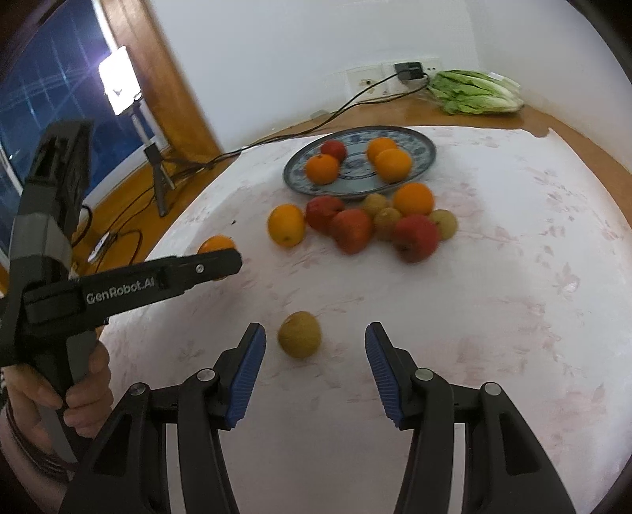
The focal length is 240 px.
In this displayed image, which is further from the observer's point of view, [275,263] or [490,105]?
[490,105]

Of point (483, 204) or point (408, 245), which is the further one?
point (483, 204)

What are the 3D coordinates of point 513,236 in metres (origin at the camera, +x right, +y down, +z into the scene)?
(0.156, -0.024, 0.144)

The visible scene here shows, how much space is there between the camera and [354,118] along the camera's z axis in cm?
40.8

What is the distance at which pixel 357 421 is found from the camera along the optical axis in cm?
10.9

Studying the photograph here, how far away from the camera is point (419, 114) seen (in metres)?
0.354

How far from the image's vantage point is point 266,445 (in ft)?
0.366

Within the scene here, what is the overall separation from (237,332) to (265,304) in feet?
0.099

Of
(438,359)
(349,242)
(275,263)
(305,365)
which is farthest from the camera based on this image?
(275,263)

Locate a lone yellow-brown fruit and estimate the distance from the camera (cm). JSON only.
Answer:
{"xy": [299, 334], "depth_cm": 13.0}

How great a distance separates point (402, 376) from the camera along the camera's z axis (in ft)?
0.248

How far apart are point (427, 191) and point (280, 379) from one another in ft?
0.551

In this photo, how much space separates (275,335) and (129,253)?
38.6 centimetres

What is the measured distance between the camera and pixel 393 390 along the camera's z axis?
7.3 cm

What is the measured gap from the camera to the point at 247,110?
1.450ft

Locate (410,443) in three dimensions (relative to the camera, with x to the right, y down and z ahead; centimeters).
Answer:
(4.8, 9.0, 9.2)

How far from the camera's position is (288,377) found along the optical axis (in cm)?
13.7

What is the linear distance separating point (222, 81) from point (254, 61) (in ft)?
0.256
